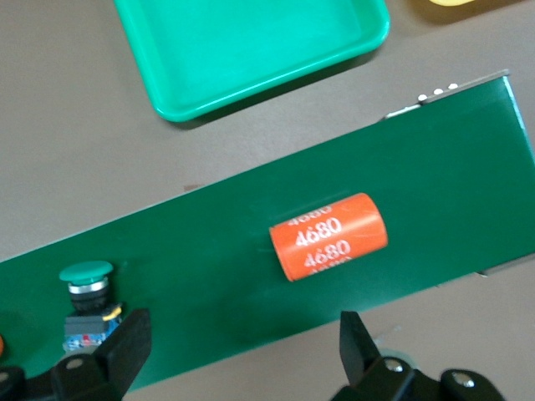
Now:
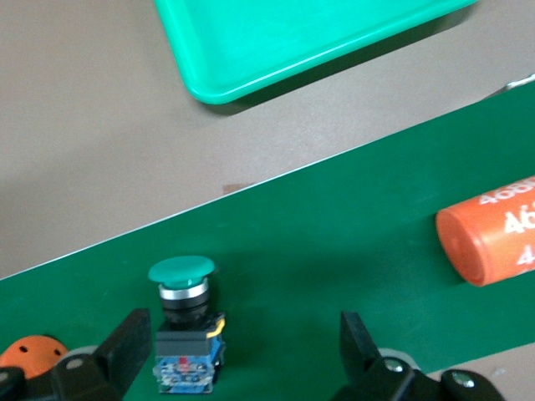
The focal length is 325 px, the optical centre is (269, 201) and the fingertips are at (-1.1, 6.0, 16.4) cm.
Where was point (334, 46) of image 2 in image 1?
[271, 77]
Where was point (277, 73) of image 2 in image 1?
[226, 98]
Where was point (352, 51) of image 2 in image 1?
[285, 82]
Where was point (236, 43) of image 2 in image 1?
[195, 72]
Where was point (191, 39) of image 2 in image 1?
[158, 68]
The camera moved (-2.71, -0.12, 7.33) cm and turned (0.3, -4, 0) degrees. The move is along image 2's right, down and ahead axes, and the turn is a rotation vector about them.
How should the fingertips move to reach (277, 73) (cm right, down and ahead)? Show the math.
In image 1: (226, 98)
Lens distortion: small
Without the rotation = (226, 98) rotated by (-0.3, 4, 0) degrees = (249, 101)
Parallax in x = 249 - 277 = -28 px
Pixels from centre = 249 - 269 = -20 px
Depth = (focal length · move right - pixels from centre · move ahead) / parallax = (325 · (-2.71) - (-20) · 7.33) / (-28) = (-880.75 - (-146.6)) / (-28) = -734.15 / (-28) = 26.2 cm
Right of the camera = (x - centre x) · depth / focal length = (277 - 269) · 26.2 / 325 = 0.6 cm
Down from the camera = (y - centre y) · depth / focal length = (73 - 201) · 26.2 / 325 = -10.3 cm
Offset = (right, down, depth) - fingertips = (0.6, -10.3, 26.2) - (-1.1, 6.0, 16.4) = (1.7, -16.3, 9.8) cm
Between the fingers? no
